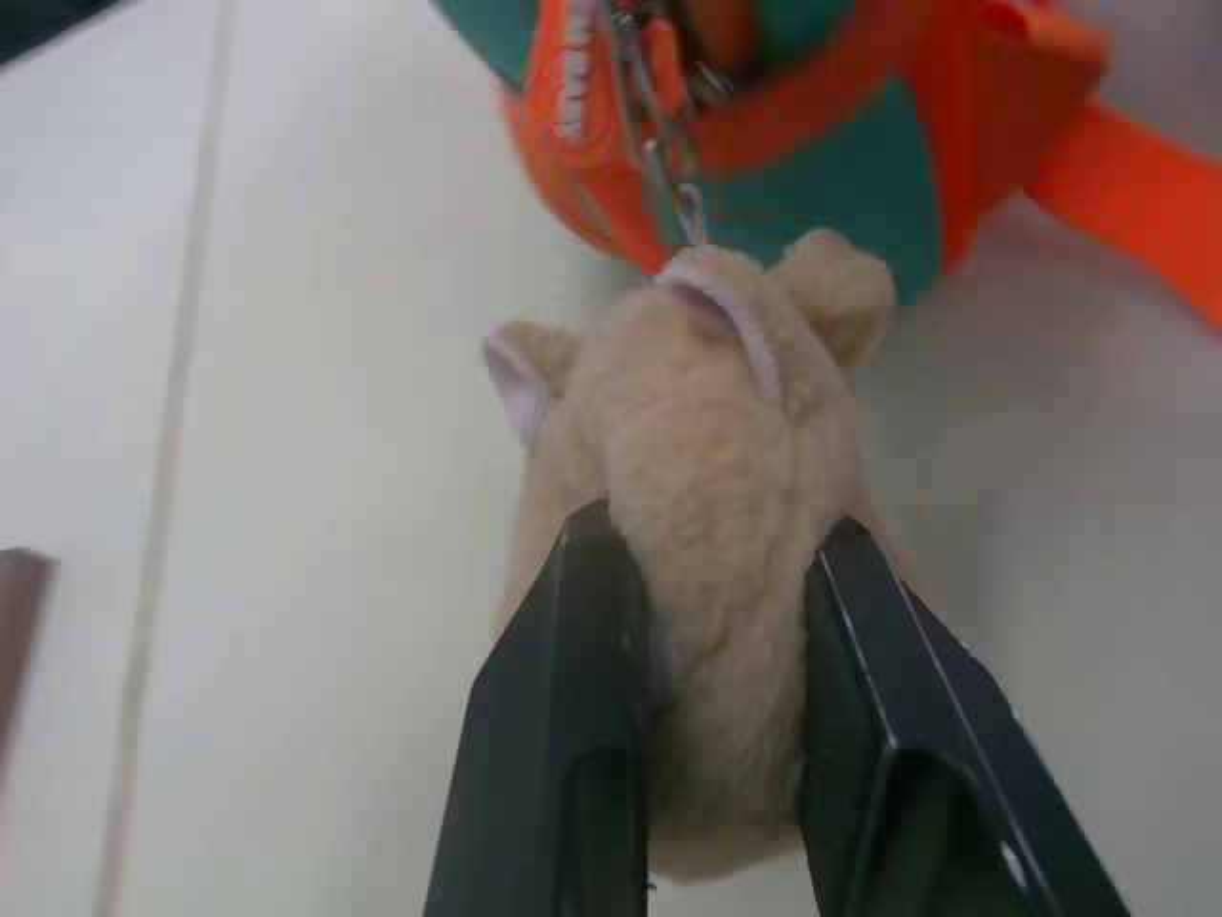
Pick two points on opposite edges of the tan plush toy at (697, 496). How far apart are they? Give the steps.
True size ≈ 6.8 cm
Edge pixels: (686, 251), (715, 877)
Size in the image = √((715 - 686)² + (877 - 251)²) = 627 px
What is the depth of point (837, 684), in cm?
6.3
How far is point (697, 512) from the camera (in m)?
0.072
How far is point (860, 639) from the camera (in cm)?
6.2
